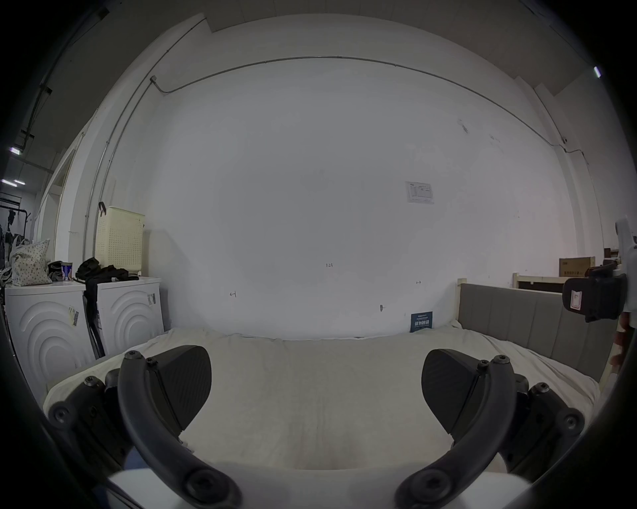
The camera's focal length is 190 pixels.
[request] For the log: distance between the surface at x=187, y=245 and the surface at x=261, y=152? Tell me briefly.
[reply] About 87.5 cm apart.
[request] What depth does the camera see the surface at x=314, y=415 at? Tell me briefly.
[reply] Maybe 42.8 cm.
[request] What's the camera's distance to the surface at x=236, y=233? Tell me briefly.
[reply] 118.6 cm or so.
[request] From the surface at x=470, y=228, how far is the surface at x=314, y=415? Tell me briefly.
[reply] The distance is about 157.7 cm.
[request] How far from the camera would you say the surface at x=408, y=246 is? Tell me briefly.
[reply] 116.6 cm or so.
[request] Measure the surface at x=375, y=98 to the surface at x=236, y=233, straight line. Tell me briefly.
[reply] Around 160.9 cm, point to point.
